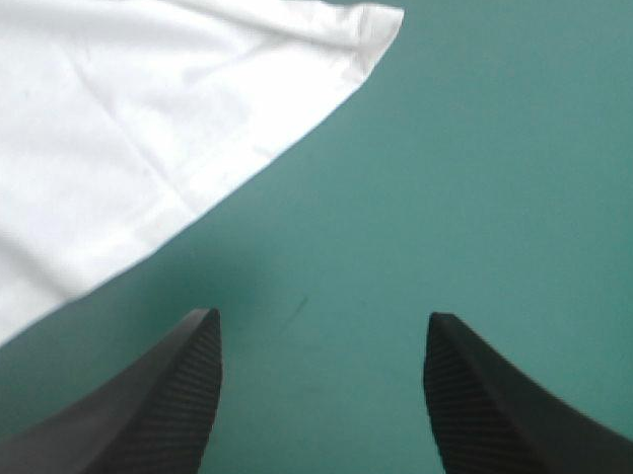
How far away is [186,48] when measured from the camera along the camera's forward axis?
26.8 cm

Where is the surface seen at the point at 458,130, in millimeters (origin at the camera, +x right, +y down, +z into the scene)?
(88, -67, 311)

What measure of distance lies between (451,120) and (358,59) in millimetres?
70

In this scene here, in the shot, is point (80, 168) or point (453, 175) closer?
point (80, 168)

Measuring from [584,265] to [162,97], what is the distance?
0.922 ft

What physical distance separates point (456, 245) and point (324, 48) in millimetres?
143

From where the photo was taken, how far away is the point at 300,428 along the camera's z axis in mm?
283

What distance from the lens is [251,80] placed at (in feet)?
0.910

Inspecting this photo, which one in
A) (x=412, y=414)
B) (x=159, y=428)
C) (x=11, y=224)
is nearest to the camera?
(x=159, y=428)

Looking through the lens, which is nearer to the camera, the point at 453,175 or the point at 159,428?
the point at 159,428

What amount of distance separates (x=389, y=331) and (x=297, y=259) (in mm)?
70

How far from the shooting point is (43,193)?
249 millimetres

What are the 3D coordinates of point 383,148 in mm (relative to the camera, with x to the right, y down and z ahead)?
(40, -53, 298)

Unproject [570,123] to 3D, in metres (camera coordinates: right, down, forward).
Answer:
(0.169, -0.076, 0.332)

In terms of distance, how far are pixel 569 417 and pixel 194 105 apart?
0.784 feet

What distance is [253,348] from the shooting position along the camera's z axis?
27.6cm

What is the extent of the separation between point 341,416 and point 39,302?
17.0cm

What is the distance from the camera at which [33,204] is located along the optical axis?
24.8 centimetres

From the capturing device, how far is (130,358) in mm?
260

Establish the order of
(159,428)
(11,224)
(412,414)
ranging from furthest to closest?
(412,414) > (11,224) > (159,428)

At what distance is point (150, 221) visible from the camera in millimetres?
263

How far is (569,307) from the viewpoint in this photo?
327mm

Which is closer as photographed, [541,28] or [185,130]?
[185,130]
